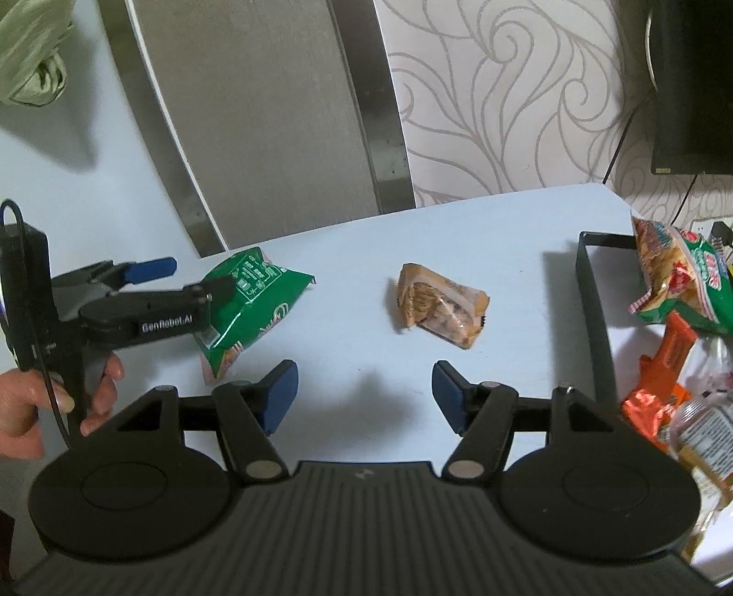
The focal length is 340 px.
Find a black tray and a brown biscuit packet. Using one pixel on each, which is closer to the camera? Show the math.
Black tray: pixel (593, 298), depth ~ 21.8 cm
Brown biscuit packet: pixel (440, 307), depth ~ 25.3 cm
Compare the depths: 21.8 < 25.3
Closer to the camera: black tray
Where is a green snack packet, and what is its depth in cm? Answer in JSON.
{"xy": [257, 298], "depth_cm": 28.4}
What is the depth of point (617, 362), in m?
0.20
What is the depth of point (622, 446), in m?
0.05
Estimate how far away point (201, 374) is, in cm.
29.2
